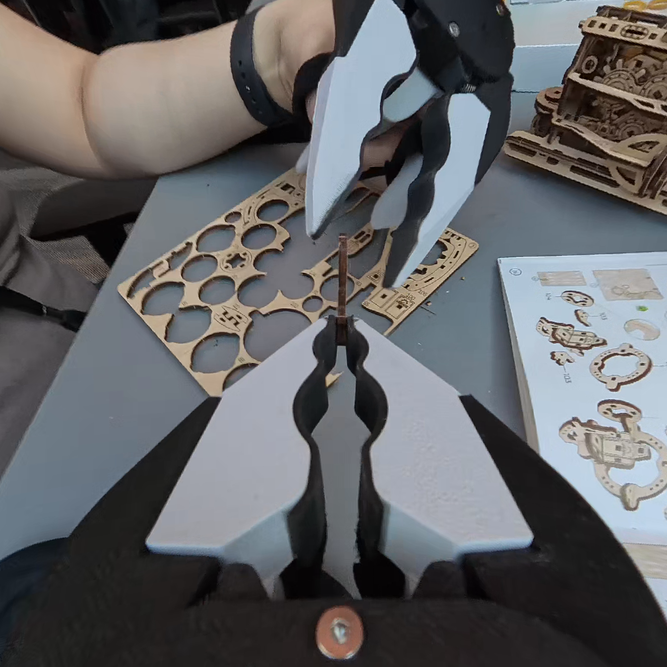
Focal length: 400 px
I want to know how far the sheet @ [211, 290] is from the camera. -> 27.1 cm
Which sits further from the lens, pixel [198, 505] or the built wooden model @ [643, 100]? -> the built wooden model @ [643, 100]
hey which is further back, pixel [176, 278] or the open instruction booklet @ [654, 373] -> pixel [176, 278]
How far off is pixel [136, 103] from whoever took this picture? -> 33.3 cm
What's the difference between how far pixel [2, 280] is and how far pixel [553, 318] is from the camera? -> 11.0 cm
